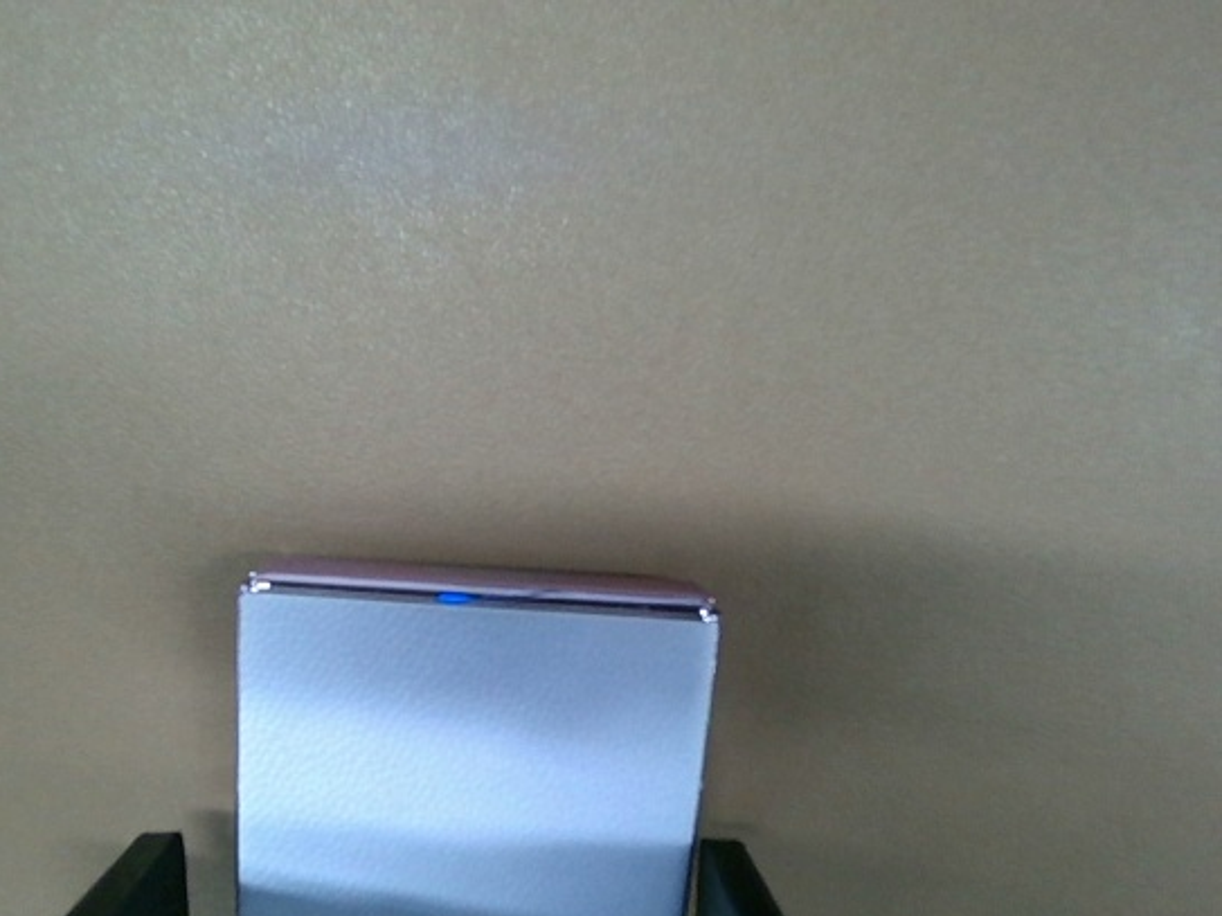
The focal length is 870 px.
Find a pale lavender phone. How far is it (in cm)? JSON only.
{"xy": [475, 836], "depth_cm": 13.5}
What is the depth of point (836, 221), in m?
0.133
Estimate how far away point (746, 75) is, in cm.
12.9
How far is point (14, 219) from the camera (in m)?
0.137
